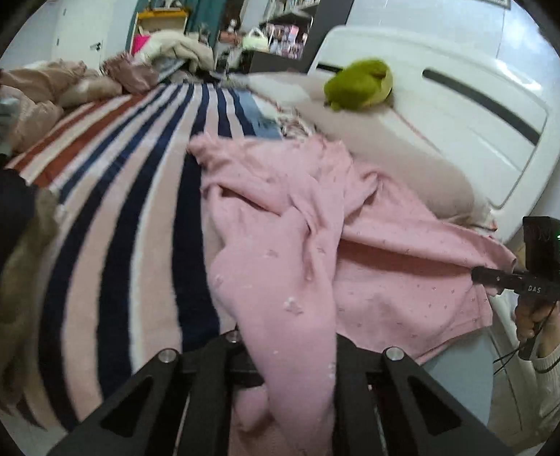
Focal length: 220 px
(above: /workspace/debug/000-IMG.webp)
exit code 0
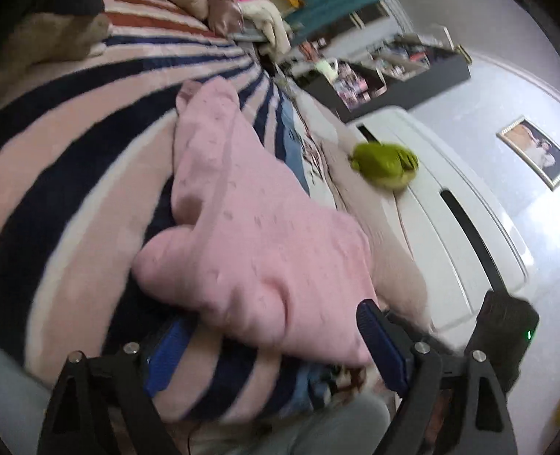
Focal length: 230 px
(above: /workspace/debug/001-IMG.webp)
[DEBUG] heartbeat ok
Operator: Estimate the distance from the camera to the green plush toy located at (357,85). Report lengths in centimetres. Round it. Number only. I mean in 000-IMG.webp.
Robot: 62
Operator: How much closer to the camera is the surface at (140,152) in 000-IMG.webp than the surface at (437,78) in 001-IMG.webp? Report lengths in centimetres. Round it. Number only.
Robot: 80
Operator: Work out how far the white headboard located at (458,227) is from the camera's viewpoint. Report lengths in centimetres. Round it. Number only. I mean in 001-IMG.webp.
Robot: 67
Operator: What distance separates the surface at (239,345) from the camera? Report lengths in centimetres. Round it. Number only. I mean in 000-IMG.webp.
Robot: 8
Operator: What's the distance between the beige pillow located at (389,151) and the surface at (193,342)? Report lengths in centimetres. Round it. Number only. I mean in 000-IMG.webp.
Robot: 52
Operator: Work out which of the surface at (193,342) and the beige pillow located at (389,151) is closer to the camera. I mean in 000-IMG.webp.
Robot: surface at (193,342)
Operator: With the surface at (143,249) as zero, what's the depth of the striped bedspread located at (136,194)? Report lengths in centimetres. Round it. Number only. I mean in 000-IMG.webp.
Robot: 6
